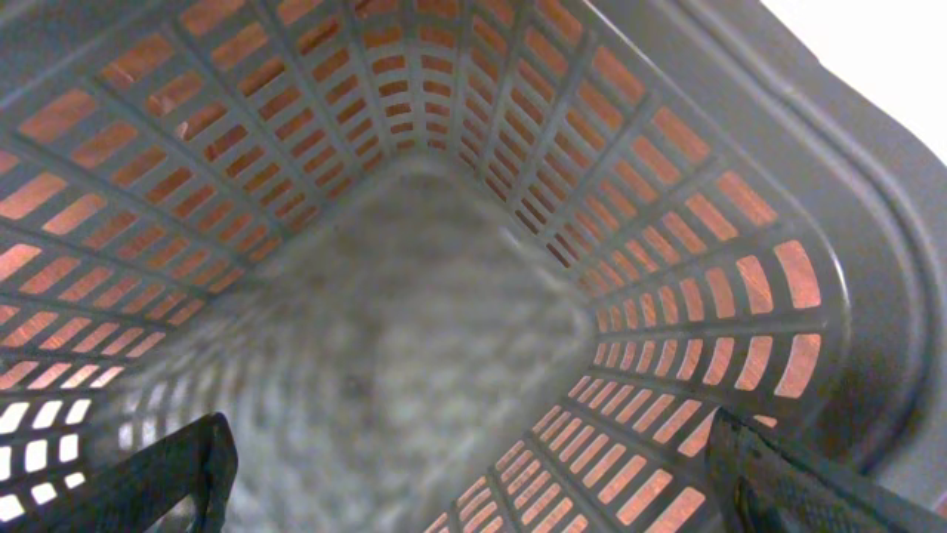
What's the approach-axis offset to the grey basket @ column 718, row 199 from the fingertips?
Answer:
0.115 metres
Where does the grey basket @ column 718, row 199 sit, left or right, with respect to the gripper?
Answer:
right
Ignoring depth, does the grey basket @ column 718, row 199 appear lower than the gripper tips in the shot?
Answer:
no
